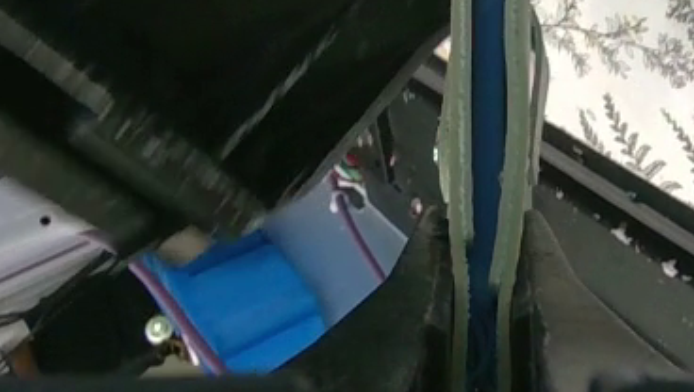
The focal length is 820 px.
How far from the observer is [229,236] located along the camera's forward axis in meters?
0.171

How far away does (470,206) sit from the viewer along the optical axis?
4.28 inches

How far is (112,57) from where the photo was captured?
142 mm

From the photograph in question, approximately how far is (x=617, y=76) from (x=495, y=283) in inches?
7.72

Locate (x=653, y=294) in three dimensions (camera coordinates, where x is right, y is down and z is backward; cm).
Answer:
(12.2, 4.0, -31.6)

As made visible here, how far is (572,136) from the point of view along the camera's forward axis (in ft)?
1.062

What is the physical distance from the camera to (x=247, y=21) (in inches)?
5.95

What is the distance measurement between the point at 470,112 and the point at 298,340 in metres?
0.748

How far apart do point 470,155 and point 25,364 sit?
913 mm

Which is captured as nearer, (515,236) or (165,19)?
(515,236)

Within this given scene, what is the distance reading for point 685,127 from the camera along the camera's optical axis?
10.11 inches

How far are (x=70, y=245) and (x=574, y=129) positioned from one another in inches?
25.32

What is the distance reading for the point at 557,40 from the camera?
0.302m

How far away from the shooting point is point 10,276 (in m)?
0.836

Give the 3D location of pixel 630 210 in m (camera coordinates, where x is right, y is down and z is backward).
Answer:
(0.111, 0.006, -0.308)

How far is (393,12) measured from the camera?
16.2 cm

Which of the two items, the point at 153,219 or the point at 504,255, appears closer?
the point at 504,255

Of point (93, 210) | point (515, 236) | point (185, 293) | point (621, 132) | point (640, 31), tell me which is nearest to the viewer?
point (515, 236)

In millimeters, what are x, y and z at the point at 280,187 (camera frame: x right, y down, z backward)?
(-13, -2, -175)

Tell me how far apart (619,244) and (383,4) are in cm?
19.9

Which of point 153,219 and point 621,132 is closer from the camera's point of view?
point 153,219

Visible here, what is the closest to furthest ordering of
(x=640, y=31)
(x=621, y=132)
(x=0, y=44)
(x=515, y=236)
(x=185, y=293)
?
(x=515, y=236) → (x=0, y=44) → (x=640, y=31) → (x=621, y=132) → (x=185, y=293)

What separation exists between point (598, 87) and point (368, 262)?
1.170 ft
